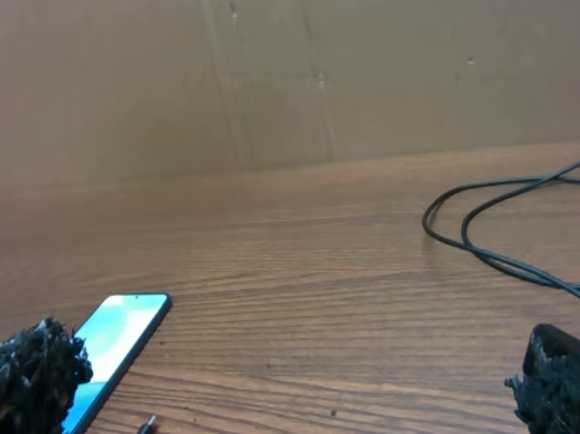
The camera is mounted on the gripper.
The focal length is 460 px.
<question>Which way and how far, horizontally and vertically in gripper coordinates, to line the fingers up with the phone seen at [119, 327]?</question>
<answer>Move the gripper 0.165 meters to the left and 0.215 meters down.</answer>
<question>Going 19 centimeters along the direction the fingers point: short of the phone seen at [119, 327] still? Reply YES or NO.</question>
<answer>YES</answer>
